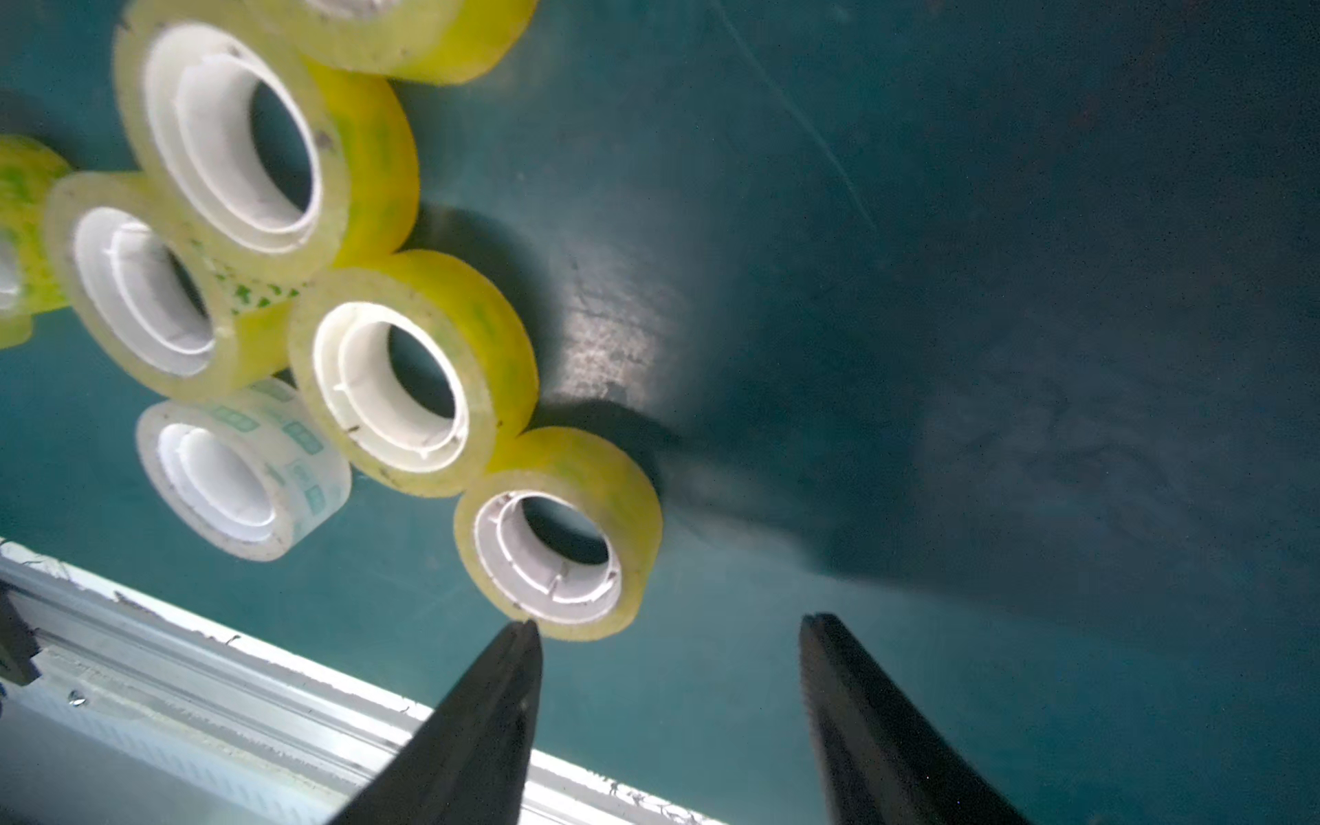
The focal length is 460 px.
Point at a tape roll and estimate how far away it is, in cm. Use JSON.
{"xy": [623, 500], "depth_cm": 10.0}
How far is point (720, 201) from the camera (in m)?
0.08
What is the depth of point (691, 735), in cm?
14.3
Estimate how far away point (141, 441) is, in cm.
12.3
